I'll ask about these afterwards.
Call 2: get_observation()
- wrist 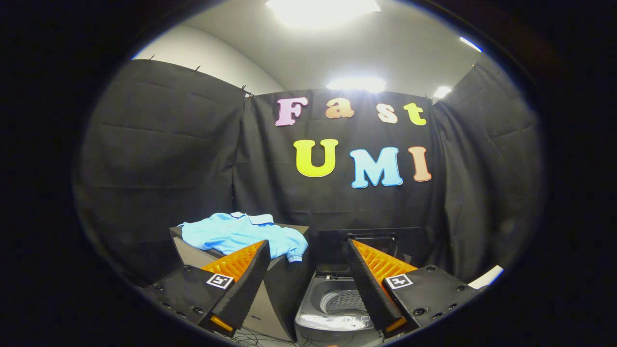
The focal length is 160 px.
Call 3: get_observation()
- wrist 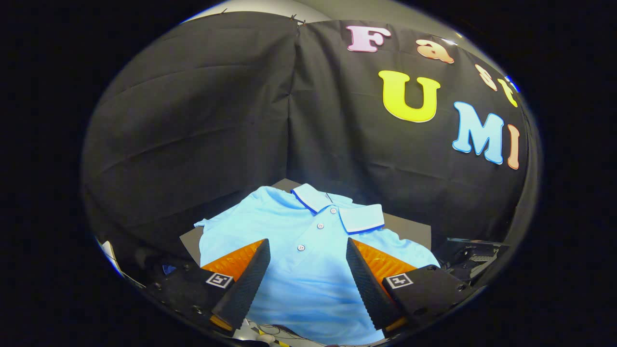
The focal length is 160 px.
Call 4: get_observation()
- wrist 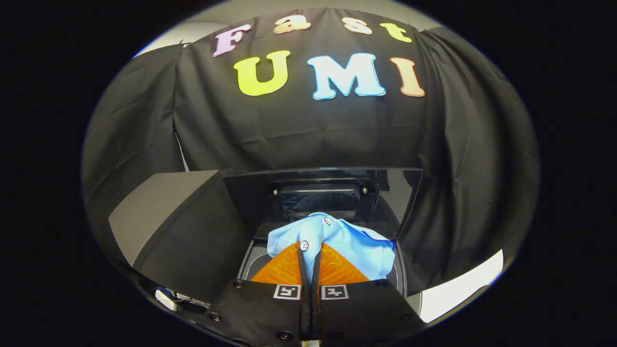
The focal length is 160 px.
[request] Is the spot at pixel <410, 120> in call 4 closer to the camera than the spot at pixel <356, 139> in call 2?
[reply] Yep
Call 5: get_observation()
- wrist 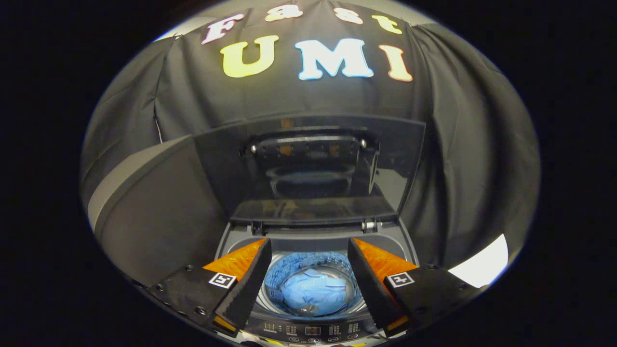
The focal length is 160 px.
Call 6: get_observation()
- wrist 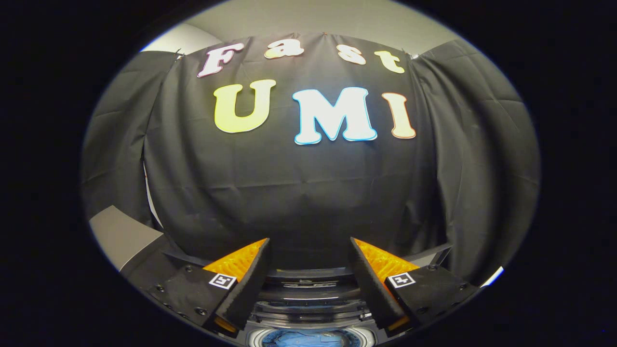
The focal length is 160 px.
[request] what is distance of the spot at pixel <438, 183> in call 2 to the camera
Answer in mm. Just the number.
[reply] 874
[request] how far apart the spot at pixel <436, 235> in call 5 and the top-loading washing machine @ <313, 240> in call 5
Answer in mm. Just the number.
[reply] 844
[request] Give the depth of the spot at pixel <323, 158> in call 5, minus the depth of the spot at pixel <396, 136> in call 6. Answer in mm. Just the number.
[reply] -418
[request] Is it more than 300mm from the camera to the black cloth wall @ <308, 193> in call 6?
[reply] Yep
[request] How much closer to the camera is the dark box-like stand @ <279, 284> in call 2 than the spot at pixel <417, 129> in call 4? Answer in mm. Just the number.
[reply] 392
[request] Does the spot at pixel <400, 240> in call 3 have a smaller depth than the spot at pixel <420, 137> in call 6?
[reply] Yep
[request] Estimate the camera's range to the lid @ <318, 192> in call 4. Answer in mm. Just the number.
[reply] 244
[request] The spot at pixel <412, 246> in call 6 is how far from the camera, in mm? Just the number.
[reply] 703
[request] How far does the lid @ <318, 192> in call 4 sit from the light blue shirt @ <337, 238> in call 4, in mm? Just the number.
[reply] 111
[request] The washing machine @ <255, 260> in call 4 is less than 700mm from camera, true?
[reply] Yep
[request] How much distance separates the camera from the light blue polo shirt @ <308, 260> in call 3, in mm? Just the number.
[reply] 169
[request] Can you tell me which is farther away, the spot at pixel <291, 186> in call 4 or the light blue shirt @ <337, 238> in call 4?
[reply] spot at pixel <291, 186> in call 4
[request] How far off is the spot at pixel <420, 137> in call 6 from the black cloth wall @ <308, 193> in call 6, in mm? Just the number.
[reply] 639
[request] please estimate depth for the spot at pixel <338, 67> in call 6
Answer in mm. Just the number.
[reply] 587
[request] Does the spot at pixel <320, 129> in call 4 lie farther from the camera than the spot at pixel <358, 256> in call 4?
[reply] Yep
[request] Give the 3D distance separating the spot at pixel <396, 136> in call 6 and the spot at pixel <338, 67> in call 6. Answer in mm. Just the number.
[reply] 497
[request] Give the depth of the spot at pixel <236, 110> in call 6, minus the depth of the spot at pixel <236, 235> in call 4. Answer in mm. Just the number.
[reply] 295
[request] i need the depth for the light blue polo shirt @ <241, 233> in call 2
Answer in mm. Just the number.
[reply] 345
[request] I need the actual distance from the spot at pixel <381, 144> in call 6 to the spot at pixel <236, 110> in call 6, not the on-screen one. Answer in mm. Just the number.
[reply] 697
